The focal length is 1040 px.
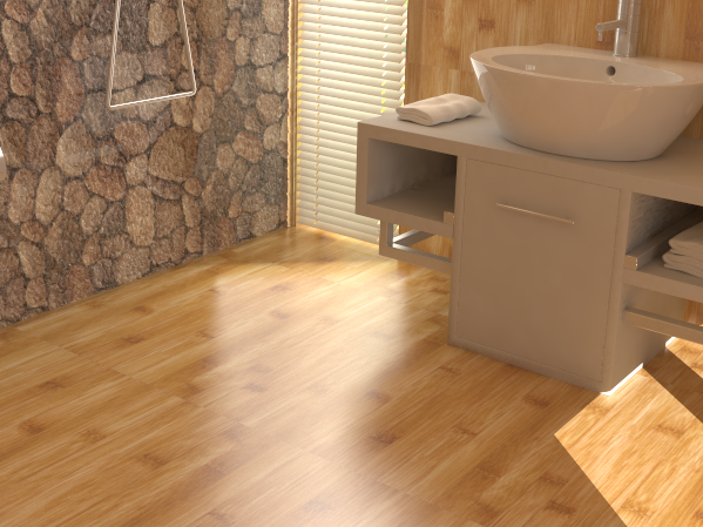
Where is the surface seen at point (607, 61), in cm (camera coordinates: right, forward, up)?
(69, 273, 54)

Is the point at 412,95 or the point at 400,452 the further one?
the point at 412,95

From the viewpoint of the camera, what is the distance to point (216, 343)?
2.84 m

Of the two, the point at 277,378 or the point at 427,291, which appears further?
the point at 427,291

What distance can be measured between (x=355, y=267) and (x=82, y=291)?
861 millimetres

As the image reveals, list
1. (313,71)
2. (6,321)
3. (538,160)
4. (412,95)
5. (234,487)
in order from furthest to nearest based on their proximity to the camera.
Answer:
(313,71), (412,95), (6,321), (538,160), (234,487)

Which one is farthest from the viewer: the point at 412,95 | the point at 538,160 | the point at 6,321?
the point at 412,95

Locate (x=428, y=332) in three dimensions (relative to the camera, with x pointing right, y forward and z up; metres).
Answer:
(0.22, 2.93, -0.19)

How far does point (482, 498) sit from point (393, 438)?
11.6 inches

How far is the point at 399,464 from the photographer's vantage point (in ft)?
7.46

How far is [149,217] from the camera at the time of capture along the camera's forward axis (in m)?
3.20

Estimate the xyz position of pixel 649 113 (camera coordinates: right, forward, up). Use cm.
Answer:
(70, 240, 35)

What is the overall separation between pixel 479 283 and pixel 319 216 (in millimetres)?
1081

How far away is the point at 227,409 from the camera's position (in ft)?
8.19

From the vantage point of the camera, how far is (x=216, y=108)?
10.9ft

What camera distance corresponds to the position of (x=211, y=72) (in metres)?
3.26

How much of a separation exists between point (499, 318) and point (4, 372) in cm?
126

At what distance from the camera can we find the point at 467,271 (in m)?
2.75

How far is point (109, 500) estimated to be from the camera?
2.13 metres

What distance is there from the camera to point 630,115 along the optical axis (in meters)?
2.40

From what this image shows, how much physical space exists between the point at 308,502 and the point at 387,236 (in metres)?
0.99

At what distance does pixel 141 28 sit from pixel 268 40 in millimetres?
545

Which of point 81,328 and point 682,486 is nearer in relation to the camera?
point 682,486
